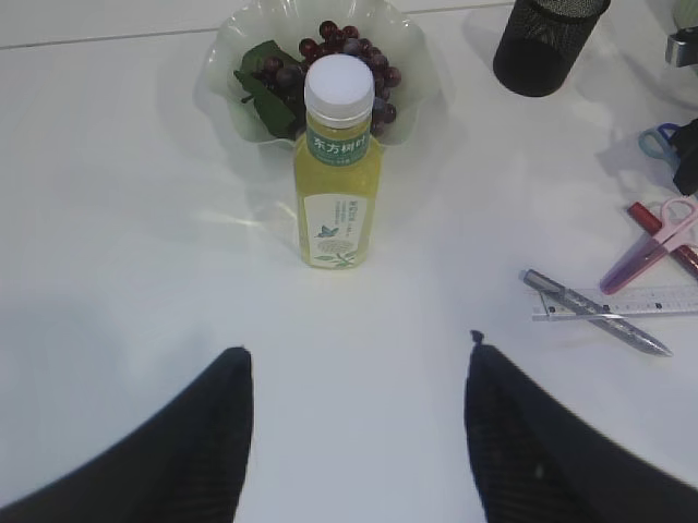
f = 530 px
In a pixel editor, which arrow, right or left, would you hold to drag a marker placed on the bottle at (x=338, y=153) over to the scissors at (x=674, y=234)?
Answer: right
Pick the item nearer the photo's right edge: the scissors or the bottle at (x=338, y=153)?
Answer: the scissors
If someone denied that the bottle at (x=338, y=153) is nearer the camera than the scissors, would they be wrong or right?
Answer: wrong
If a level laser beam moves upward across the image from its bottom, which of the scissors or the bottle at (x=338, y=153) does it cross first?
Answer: the scissors
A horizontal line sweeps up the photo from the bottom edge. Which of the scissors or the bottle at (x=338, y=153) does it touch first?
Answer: the scissors
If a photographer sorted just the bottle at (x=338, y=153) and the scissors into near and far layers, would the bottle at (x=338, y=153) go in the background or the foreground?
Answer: the foreground
